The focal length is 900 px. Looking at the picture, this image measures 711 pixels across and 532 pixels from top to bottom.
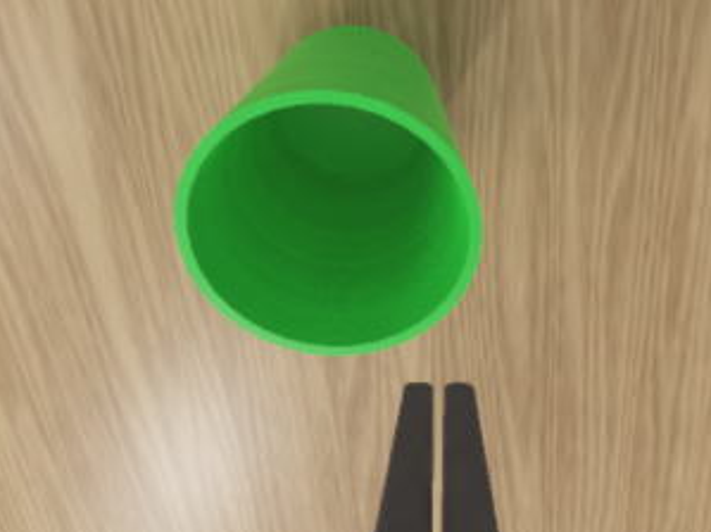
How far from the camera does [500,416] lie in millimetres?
346

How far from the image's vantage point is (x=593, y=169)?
28.6 centimetres

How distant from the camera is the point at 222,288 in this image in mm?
230

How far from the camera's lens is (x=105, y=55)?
28.0cm

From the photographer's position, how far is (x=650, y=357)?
1.068ft

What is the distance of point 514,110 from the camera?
0.278 metres

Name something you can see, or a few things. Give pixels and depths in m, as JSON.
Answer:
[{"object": "cup", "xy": [331, 200], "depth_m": 0.279}]

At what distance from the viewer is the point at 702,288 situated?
30.8 centimetres
